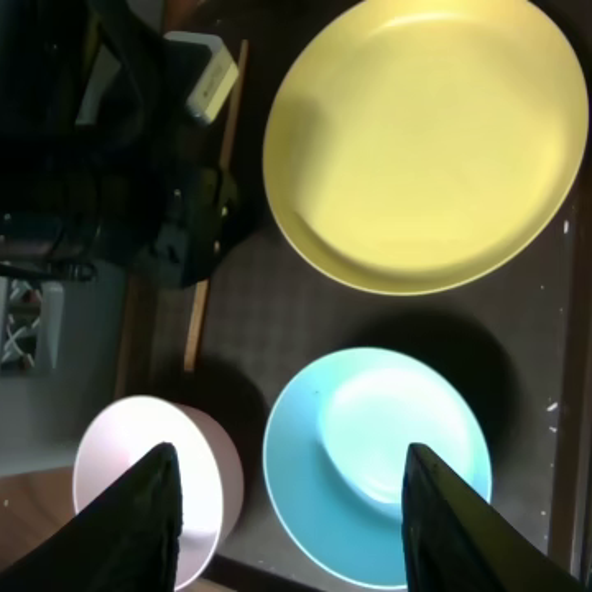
Q: State the gripper-frame displacement from the fingertips to the glossy yellow plate at (430, 120).
A: Go 85 millimetres right, 33 millimetres up and 260 millimetres forward.
